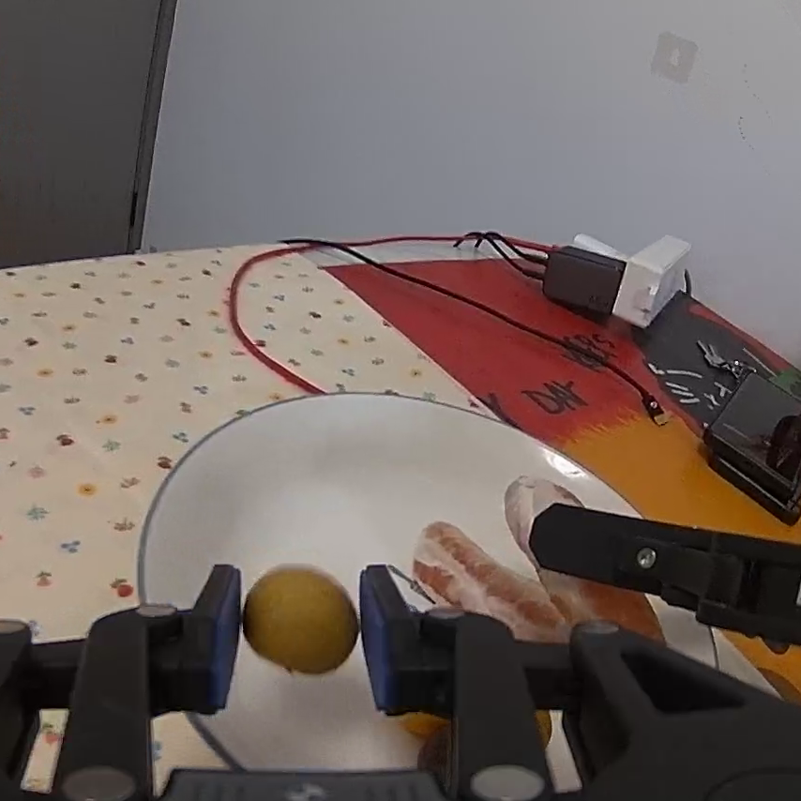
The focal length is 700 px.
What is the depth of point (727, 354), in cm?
59.0
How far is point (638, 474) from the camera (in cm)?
37.8
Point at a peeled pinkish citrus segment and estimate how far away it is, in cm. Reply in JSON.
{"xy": [487, 587], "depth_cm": 24.2}
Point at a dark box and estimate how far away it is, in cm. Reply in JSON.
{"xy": [757, 437], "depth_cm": 40.6}
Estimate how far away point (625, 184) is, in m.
0.78
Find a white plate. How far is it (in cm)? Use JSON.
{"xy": [162, 521], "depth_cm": 22.0}
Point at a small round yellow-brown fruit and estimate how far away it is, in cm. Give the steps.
Location: (299, 637)
Edge pixels: (278, 666), (324, 573)
Size in pixels = √((324 − 278)² + (666 − 573)²) = 104 px
Actual size ≈ 2.2 cm
Distance from the camera = focal length × actual size ÷ size in pixels = 700 × 2.2 ÷ 104 = 14.8 cm
